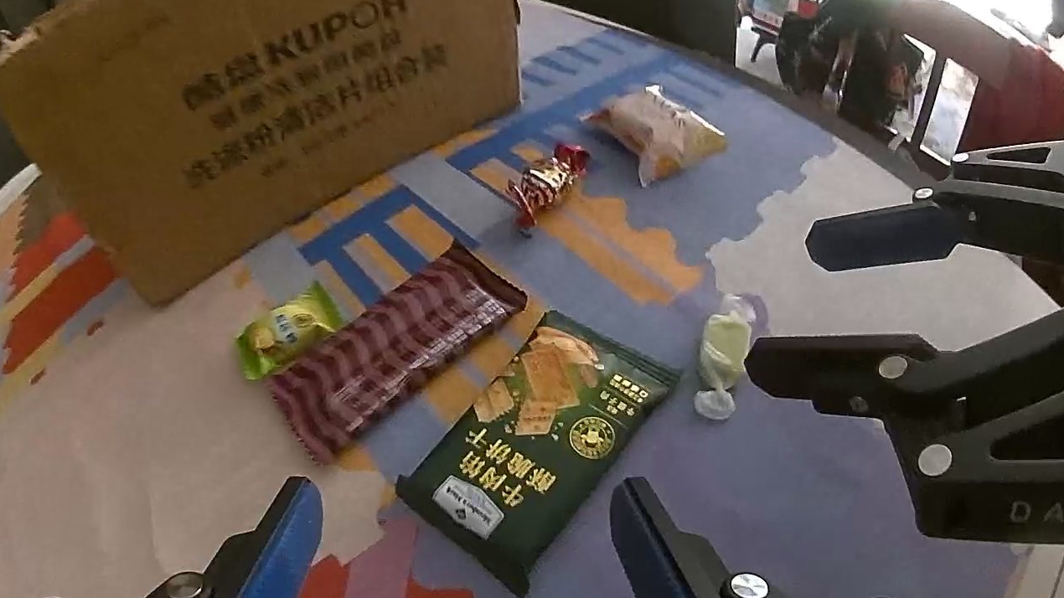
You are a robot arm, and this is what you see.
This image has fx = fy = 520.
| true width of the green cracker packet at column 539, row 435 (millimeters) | 46 |
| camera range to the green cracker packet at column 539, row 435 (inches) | 6.0 |
